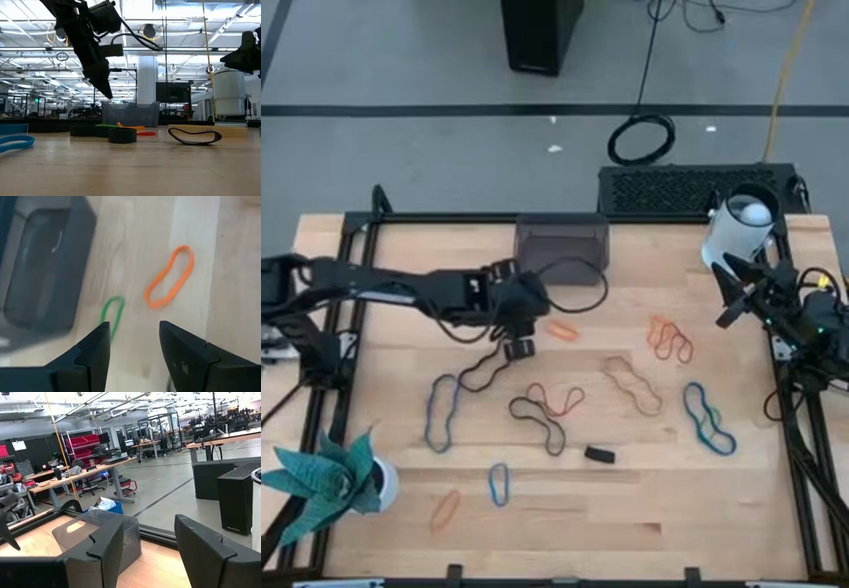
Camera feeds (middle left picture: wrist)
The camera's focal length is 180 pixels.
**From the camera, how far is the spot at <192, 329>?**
About 17.8 centimetres.

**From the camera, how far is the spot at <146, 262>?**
About 20.1 centimetres.

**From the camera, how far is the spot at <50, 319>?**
About 16.4 centimetres.

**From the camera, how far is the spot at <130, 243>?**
About 21.0 centimetres.

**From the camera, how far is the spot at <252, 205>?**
About 18.3 centimetres.

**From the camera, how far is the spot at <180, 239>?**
About 19.6 centimetres.

